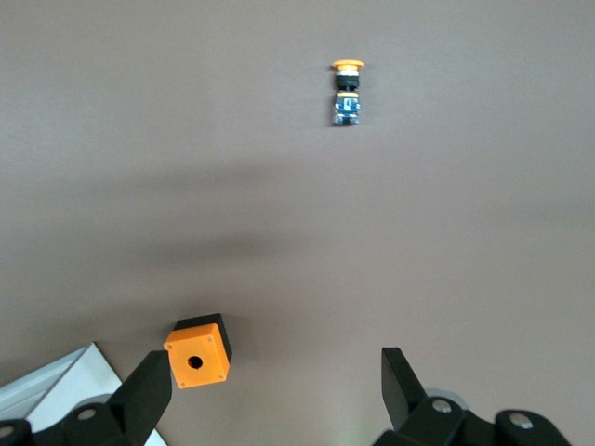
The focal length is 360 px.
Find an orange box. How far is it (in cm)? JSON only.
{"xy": [197, 351], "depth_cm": 51.0}
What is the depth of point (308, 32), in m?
0.462
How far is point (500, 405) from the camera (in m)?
0.613
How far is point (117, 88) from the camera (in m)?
0.477
